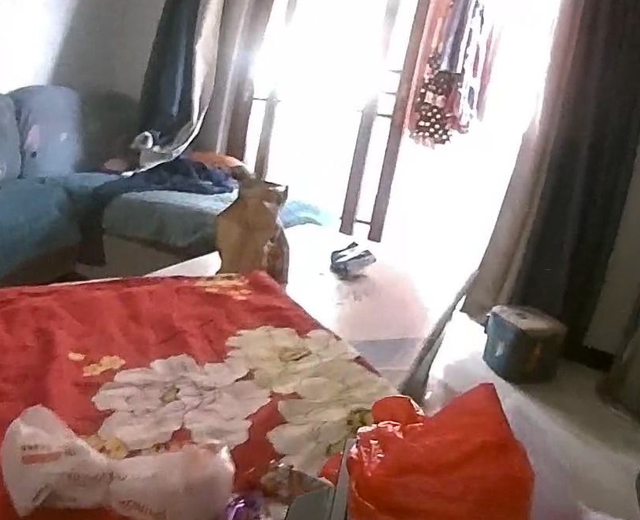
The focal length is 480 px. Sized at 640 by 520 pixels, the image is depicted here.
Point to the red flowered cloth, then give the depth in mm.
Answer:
(45, 358), 443 mm

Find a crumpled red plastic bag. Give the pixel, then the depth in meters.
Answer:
(445, 491), 0.074 meters

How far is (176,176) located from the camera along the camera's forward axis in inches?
89.43

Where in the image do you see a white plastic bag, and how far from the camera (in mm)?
(107, 475), 263 mm

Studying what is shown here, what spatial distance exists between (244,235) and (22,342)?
67.1 cm

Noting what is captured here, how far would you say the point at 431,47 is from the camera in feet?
8.507

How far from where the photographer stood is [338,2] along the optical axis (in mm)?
2514

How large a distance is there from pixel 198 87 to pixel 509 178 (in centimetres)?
173.2

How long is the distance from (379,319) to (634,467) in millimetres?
1041

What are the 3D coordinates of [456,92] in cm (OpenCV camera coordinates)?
(78.3, -103.2, 271.5)

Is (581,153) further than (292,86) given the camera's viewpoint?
No

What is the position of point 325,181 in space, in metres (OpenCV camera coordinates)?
(0.022, -0.451, 2.753)

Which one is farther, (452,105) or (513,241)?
(452,105)

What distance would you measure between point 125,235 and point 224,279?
1381 mm

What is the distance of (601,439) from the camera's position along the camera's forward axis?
4.551 ft

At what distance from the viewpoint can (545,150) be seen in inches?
72.78

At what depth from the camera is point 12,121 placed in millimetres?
2219

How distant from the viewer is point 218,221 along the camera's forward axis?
3.684 feet

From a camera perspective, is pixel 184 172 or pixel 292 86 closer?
pixel 184 172

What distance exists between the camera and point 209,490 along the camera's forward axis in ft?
0.863
